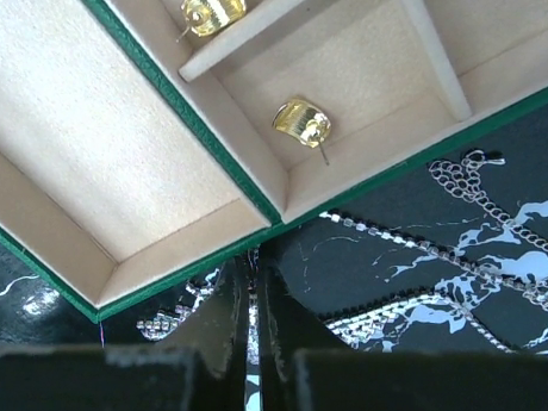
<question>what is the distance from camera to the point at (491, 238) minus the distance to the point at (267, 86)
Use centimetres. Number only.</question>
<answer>3.0</answer>
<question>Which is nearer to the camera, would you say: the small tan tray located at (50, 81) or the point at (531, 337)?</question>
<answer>small tan tray located at (50, 81)</answer>
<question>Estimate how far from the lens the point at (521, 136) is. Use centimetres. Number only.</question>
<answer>12.2</answer>
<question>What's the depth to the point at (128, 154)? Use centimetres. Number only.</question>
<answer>12.6</answer>
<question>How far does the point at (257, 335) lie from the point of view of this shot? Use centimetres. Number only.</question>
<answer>8.5</answer>
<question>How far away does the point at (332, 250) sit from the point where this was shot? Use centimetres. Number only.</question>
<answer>14.8</answer>
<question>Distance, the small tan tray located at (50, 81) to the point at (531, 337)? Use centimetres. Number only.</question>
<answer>17.4</answer>
